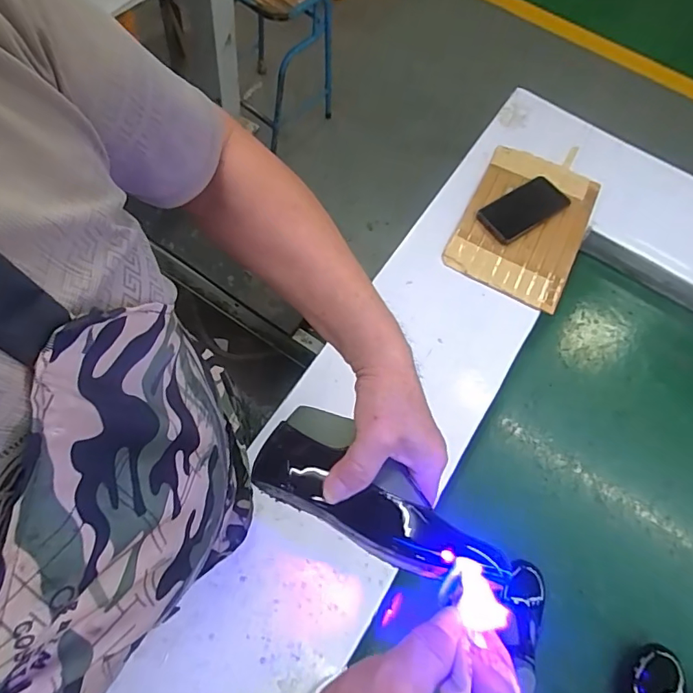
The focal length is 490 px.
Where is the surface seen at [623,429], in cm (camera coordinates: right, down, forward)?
(43.4, 13.0, 82.6)

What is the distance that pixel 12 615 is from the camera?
0.203 meters

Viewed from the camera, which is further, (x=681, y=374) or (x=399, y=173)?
(x=399, y=173)

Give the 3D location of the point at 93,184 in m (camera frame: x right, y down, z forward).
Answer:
(-0.121, -0.077, 0.223)

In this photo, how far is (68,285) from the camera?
19.8cm

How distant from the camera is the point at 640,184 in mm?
962

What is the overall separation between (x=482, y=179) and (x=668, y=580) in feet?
2.233

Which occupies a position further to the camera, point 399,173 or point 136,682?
point 399,173

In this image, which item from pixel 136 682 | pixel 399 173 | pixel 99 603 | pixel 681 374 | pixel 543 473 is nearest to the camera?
pixel 99 603

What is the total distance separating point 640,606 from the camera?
70.6cm

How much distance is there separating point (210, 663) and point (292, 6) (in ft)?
5.983

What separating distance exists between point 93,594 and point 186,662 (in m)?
0.371

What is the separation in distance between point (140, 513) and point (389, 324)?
0.225 metres

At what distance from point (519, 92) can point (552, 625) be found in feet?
3.146

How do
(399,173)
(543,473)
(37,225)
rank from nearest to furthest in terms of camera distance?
(37,225) → (543,473) → (399,173)

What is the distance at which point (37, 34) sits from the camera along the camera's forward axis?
0.624 feet

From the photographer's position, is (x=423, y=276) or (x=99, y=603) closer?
(x=99, y=603)

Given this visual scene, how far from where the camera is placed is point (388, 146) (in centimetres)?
213.8

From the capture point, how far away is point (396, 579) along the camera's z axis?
0.652 metres

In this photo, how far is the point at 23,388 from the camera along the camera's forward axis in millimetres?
181

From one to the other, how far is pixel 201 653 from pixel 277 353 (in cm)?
99.4

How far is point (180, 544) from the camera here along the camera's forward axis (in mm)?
313

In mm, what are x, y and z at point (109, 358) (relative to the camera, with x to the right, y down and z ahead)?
(-112, 5, 222)
